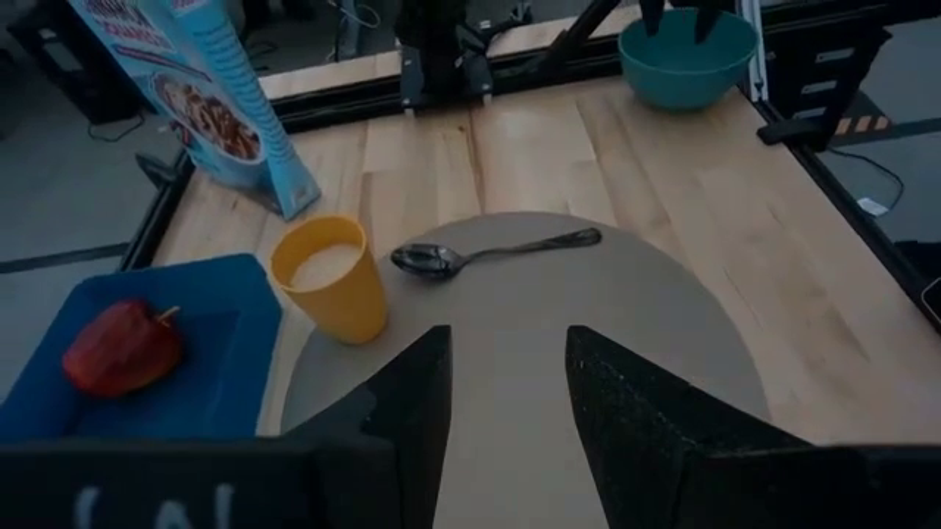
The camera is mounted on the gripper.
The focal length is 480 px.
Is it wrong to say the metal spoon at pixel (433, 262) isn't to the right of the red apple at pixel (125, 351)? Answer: yes
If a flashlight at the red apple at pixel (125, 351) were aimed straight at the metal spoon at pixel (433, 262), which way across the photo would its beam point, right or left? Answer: right
